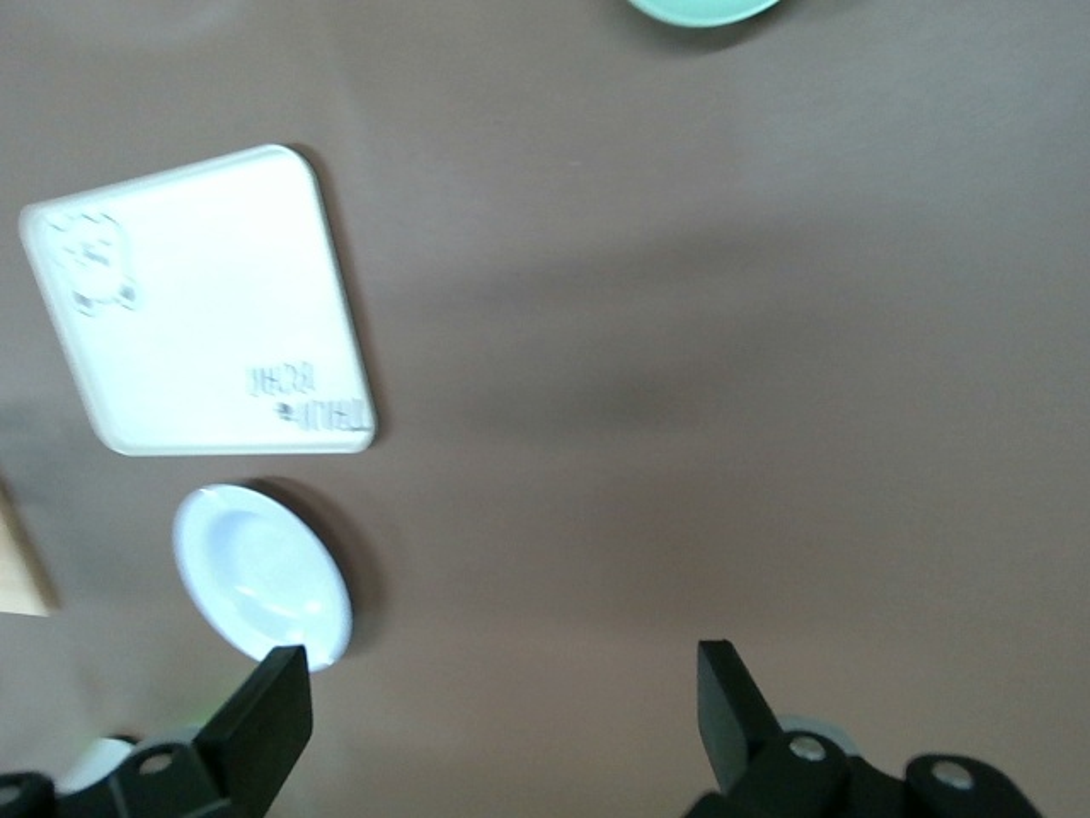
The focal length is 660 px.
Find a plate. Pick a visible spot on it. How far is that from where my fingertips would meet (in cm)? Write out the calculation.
Where the fingertips would meet: at (505, 651), depth ~ 16.4 cm
Plate: at (263, 578), depth ~ 71.7 cm
Ahead = object depth - fingertip depth = 71.7 - 16.4 = 55.3 cm
Right of the fingertips ~ -30.2 cm
Down from the fingertips ~ 12.3 cm
Total distance = sqrt(ahead**2 + right**2 + down**2) = sqrt(55.3**2 + (-30.2)**2 + 12.3**2) = 64.2 cm
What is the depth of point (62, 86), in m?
0.60
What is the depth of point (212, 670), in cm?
83.1
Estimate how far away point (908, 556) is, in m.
0.45
